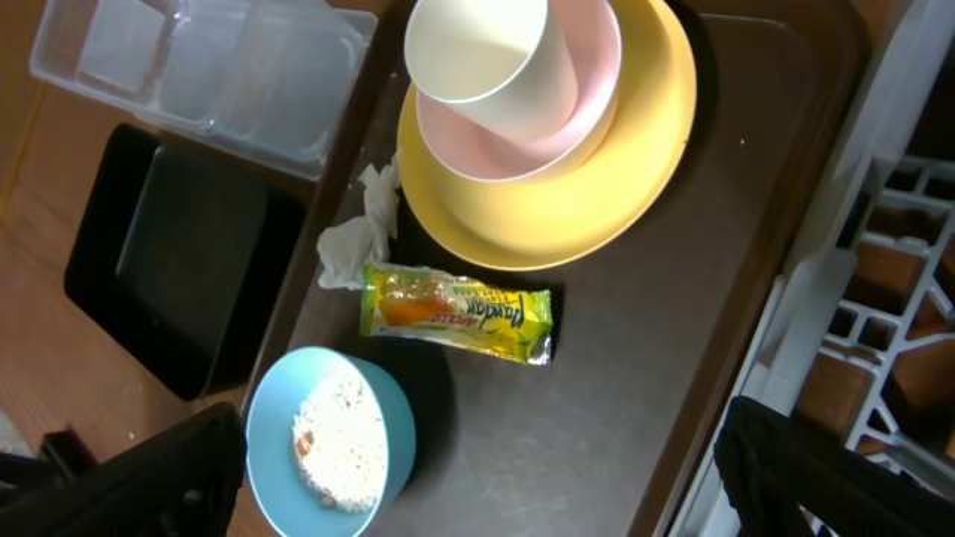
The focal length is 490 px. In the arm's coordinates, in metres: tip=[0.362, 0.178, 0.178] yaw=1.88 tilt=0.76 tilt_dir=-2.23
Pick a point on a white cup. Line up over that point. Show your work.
White cup: at (485, 46)
Going straight down, the gripper lands at: (639, 388)
Gap right in the picture ≈ -0.047 m
Gap up in the picture ≈ 0.161 m
Picture right, in the arm's axes = (cos(yaw), sin(yaw)) = (cos(1.88), sin(1.88)) = (-0.304, 0.953)
Picture up, in the arm's axes = (-sin(yaw), cos(yaw)) = (-0.953, -0.304)
Move = gap right × picture right + gap up × picture up = -0.047 × (-0.304, 0.953) + 0.161 × (-0.953, -0.304) = (-0.139, -0.094) m
New position = tip + move = (0.362, 0.178) + (-0.139, -0.094) = (0.223, 0.084) m
Distance to move = √((-0.139)² + (-0.094)²) = 0.168 m
Lined up before moving (within 0.02 m)? 0.168 ≥ 0.02, so no
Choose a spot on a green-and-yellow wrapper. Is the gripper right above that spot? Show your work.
Green-and-yellow wrapper: at (436, 306)
Going straight down, the gripper lands at: (639, 388)
Gap right in the picture ≈ -0.120 m
Gap up in the picture ≈ 0.047 m
Picture right, in the arm's axes = (cos(yaw), sin(yaw)) = (cos(1.88), sin(1.88)) = (-0.304, 0.953)
Picture up, in the arm's axes = (-sin(yaw), cos(yaw)) = (-0.953, -0.304)
Move = gap right × picture right + gap up × picture up = -0.120 × (-0.304, 0.953) + 0.047 × (-0.953, -0.304) = (-0.008, -0.129) m
New position = tip + move = (0.362, 0.178) + (-0.008, -0.129) = (0.354, 0.049) m
Distance to move = √((-0.008)² + (-0.129)²) = 0.129 m
Lined up (within 0.02 m)? 0.129 ≥ 0.02, so no
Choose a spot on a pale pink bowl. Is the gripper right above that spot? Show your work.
Pale pink bowl: at (475, 154)
Going straight down, the gripper lands at: (639, 388)
Gap right in the picture ≈ -0.082 m
Gap up in the picture ≈ 0.134 m
Picture right, in the arm's axes = (cos(yaw), sin(yaw)) = (cos(1.88), sin(1.88)) = (-0.304, 0.953)
Picture up, in the arm's axes = (-sin(yaw), cos(yaw)) = (-0.953, -0.304)
Move = gap right × picture right + gap up × picture up = -0.082 × (-0.304, 0.953) + 0.134 × (-0.953, -0.304) = (-0.103, -0.119) m
New position = tip + move = (0.362, 0.178) + (-0.103, -0.119) = (0.259, 0.059) m
Distance to move = √((-0.103)² + (-0.119)²) = 0.157 m
Lined up (within 0.02 m)? 0.157 ≥ 0.02, so no
